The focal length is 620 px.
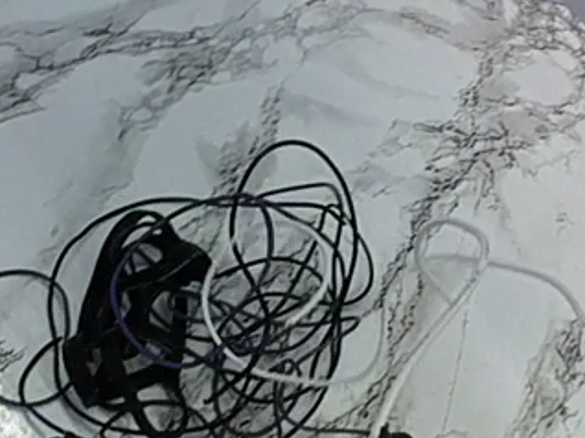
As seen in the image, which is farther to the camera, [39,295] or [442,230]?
[442,230]

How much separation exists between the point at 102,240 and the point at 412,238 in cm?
15.9

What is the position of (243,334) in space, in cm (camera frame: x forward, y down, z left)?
(26.3, 4.9, 2.0)

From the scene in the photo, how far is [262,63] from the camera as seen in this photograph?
345mm

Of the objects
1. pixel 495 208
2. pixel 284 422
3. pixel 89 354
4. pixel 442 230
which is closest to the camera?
pixel 89 354

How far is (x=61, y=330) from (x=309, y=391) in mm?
107

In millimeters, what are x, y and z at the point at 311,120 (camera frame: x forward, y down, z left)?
(338, -54, -11)

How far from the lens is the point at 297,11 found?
0.381 metres

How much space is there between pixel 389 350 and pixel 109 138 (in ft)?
0.543

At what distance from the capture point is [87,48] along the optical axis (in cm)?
30.5

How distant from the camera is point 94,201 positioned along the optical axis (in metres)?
0.266

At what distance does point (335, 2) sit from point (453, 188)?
0.150 metres

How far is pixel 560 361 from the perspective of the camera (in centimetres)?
32.2

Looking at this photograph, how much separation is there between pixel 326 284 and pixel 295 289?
1.6 centimetres

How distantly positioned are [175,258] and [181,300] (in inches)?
0.73

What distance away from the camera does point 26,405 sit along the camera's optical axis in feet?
0.701

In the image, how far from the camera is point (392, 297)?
30.2cm

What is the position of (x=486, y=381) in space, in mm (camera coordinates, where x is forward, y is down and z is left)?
(298, 83, -98)

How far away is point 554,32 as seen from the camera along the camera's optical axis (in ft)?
1.649

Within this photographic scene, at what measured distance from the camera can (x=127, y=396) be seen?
23.0 centimetres

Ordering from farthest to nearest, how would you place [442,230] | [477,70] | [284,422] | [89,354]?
[477,70], [442,230], [284,422], [89,354]

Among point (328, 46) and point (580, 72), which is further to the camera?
point (580, 72)

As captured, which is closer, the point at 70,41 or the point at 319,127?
the point at 70,41
